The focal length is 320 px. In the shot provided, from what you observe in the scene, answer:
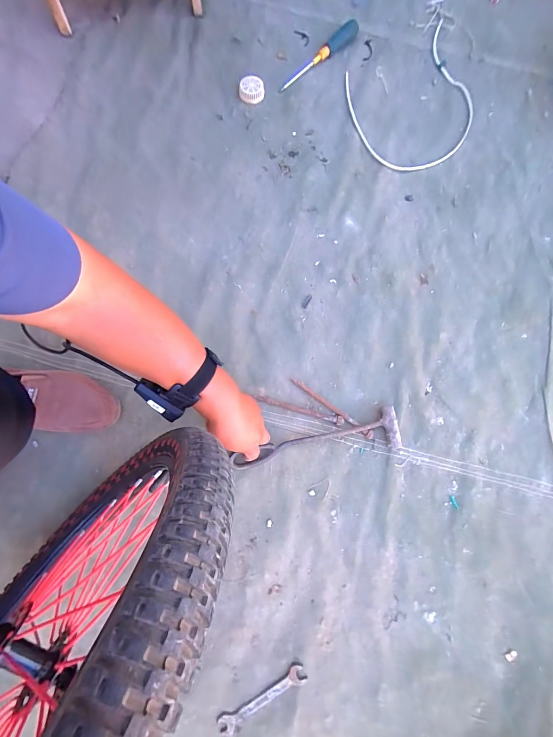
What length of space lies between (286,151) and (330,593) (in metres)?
0.846

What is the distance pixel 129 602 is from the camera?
16.6cm

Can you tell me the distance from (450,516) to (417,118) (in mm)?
794

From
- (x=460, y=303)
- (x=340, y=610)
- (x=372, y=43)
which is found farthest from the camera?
(x=372, y=43)

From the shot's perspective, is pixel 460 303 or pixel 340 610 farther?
pixel 460 303

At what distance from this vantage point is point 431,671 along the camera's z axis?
1.675 feet

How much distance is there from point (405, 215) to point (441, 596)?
0.694 meters

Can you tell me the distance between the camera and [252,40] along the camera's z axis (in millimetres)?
753

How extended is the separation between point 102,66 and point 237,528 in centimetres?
102.9

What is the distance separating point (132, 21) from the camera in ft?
2.428

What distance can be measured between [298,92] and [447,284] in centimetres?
55.3

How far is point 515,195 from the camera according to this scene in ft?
2.020

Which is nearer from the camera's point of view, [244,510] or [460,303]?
[244,510]

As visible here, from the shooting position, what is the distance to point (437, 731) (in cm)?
49.5

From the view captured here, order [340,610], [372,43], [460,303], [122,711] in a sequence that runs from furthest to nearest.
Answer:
[372,43], [460,303], [340,610], [122,711]

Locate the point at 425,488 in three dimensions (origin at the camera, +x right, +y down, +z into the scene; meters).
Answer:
(0.261, 0.211, 0.554)

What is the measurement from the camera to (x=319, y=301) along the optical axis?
0.618 m

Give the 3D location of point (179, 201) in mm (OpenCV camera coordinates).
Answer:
(-195, -336, 635)

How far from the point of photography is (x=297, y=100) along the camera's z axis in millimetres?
705

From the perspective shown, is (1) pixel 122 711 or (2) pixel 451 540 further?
(2) pixel 451 540

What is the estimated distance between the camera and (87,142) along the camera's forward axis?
2.211 ft

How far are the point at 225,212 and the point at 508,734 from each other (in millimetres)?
1018

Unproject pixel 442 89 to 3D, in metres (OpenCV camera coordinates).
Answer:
(0.350, -0.590, 0.667)
